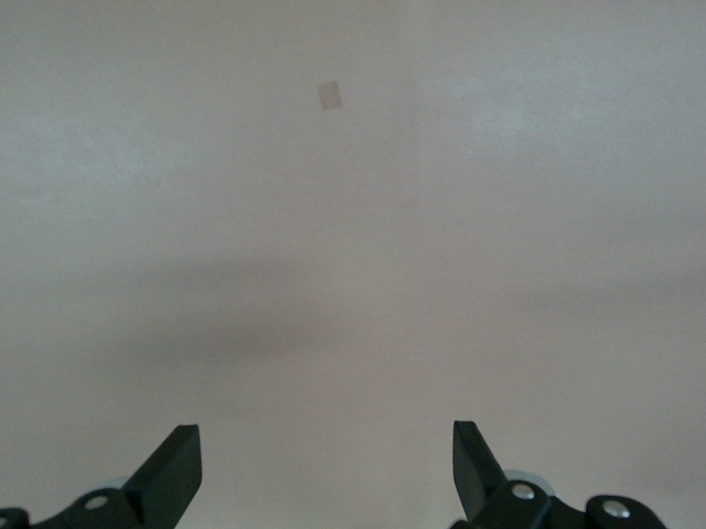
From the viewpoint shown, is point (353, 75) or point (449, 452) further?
point (449, 452)

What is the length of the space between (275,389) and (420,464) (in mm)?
230

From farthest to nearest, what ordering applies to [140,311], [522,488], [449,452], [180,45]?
[449,452], [140,311], [180,45], [522,488]

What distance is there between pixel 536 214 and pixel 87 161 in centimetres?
54.8

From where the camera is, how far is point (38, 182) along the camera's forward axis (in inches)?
20.45

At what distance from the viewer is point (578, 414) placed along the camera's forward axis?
57.5 cm

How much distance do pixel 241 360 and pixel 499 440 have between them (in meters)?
0.368

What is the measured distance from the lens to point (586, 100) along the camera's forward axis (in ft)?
1.601

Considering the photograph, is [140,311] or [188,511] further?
[188,511]

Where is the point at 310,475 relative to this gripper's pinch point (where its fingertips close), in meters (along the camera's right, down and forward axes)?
(-0.055, 0.231, 0.439)

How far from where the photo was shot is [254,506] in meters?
0.616

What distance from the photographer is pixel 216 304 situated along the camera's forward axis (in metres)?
0.550

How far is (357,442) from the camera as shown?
0.591 meters

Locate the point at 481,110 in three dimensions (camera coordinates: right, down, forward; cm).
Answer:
(14.5, -18.4, 49.3)

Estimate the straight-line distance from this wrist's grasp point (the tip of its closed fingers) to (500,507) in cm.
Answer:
7.8

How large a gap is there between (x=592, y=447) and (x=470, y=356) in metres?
0.223

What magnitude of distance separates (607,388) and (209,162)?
58.9 cm

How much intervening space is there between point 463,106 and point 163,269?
0.417 meters

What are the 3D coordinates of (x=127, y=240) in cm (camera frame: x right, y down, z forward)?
(-28.8, -3.6, 53.4)

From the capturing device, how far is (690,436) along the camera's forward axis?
57.8 cm

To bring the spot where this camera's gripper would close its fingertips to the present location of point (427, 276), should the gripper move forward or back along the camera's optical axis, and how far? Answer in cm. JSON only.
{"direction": "forward", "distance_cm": 37.3}

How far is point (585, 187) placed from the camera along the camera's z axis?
510 millimetres

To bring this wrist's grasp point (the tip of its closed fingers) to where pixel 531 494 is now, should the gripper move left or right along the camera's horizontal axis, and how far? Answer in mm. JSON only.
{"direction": "right", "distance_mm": 52}

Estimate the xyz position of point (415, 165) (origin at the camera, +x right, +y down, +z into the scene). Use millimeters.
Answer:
(70, -123, 508)

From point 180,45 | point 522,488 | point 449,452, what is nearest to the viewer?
point 522,488

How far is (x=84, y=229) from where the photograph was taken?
0.531 metres
